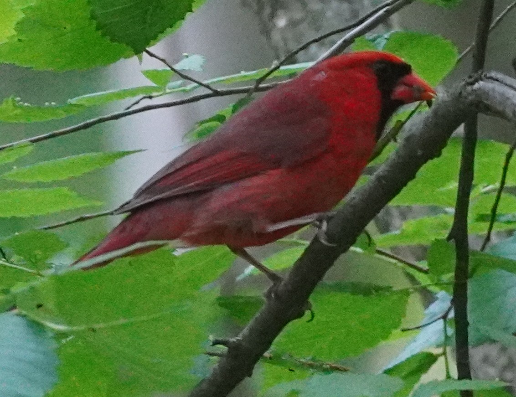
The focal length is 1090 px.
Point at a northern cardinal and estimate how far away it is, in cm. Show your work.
Pixel: (272, 159)
Edges: (94, 265), (414, 74)
Size in the image = sqrt((414 - 94)^2 + (265 - 74)^2) = 373 px
Physical size: about 20.8 cm
Depth = focal length * physical size / size in the image = 1090 * 20.8 / 373 = 60.8 cm
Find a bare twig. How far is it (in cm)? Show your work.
Pixel: (294, 361)
Edges: (204, 352), (348, 368)
Size in the image = sqrt((348 - 204)^2 + (368 - 352)^2) = 145 px
Physical size: about 6.6 cm
Depth = focal length * physical size / size in the image = 1090 * 6.6 / 145 = 49.6 cm
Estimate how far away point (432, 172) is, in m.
0.54
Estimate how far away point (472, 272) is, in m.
0.50
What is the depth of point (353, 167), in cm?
59.1
